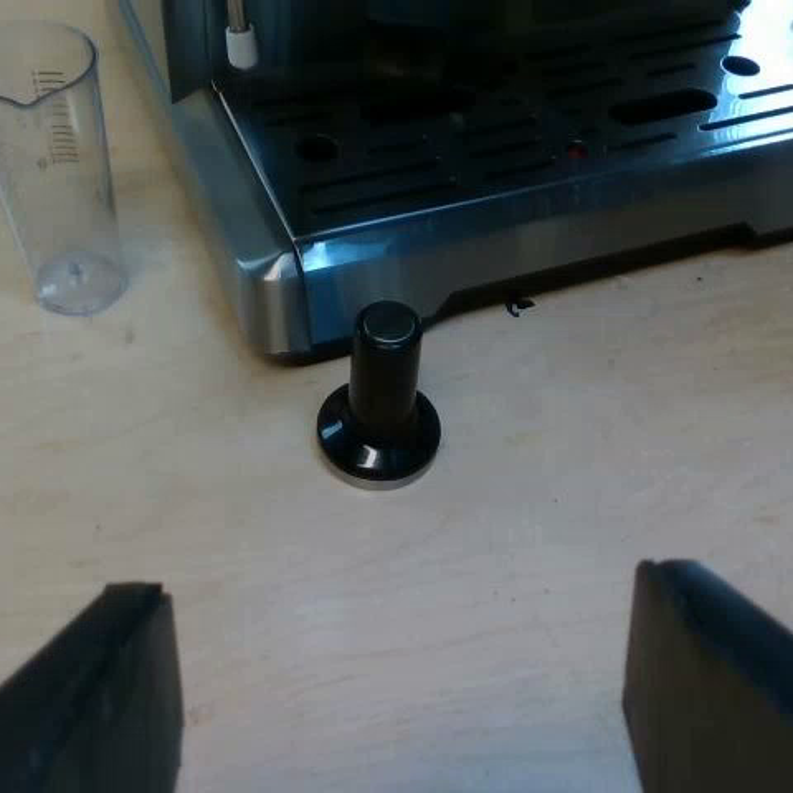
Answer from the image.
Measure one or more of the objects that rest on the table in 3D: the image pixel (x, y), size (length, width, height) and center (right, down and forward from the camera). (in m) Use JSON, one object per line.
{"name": "black coffee tamper", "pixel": [377, 430], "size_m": [0.047, 0.035, 0.069], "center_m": [-0.006, 0.002, 0.371]}

